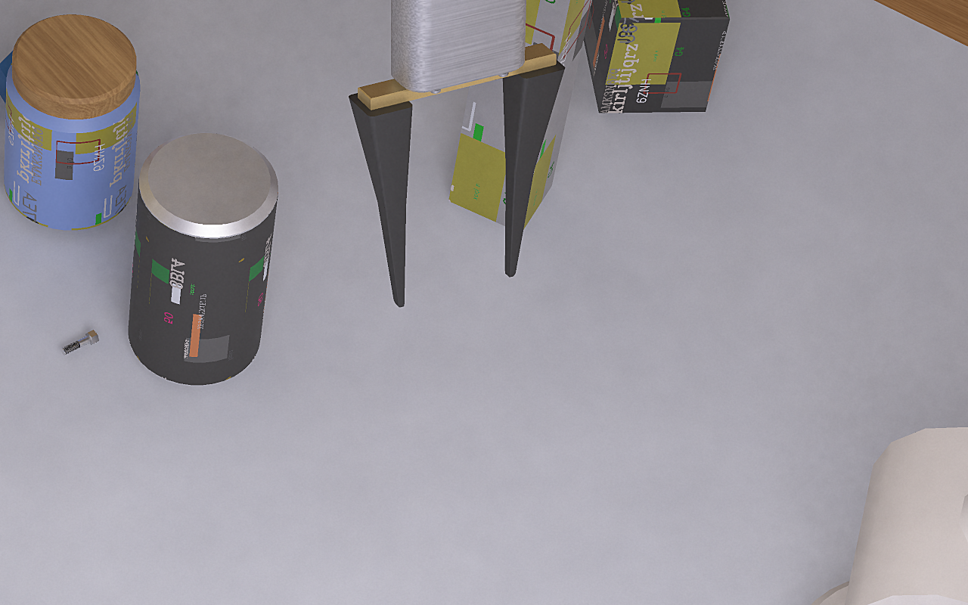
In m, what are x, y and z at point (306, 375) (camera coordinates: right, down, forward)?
(-0.089, 0.036, 1.650)

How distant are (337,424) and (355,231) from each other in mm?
127

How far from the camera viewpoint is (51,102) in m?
1.614

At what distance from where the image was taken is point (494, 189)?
1.712 metres

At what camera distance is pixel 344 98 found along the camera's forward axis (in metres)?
1.773

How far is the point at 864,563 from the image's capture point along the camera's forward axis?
1454mm

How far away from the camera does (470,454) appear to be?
5.354ft

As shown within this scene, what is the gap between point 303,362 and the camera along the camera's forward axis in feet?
5.429

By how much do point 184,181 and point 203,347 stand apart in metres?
0.093

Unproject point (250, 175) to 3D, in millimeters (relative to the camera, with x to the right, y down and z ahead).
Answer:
(-111, -60, 1567)

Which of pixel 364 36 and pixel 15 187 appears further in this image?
pixel 364 36

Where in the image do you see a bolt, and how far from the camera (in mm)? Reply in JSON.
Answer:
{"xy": [81, 342], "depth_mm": 1639}

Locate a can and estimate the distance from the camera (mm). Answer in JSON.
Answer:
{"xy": [201, 258], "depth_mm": 1556}

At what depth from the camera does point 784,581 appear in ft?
5.272

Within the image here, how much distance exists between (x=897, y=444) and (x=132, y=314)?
387mm

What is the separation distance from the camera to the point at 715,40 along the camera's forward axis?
69.11 inches

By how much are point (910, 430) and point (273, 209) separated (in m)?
0.353

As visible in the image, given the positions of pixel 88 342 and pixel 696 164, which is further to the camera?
pixel 696 164

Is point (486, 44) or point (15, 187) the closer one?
point (486, 44)
